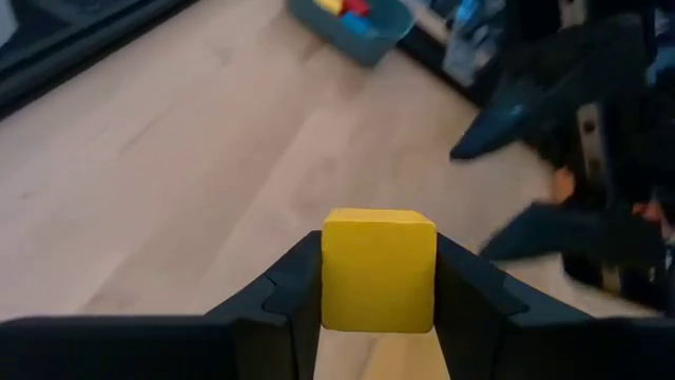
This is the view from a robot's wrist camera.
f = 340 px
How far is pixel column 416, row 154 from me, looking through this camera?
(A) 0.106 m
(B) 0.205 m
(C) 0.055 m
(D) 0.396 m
(D) 0.396 m
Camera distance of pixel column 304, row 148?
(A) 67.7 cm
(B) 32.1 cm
(B) 32.1 cm
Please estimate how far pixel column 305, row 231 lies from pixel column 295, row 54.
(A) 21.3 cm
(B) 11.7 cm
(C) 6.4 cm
(A) 21.3 cm
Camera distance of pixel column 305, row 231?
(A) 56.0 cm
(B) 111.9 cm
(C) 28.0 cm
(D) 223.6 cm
(C) 28.0 cm
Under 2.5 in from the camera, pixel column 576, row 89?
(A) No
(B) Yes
(A) No
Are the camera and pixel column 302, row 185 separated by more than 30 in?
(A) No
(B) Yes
(A) No
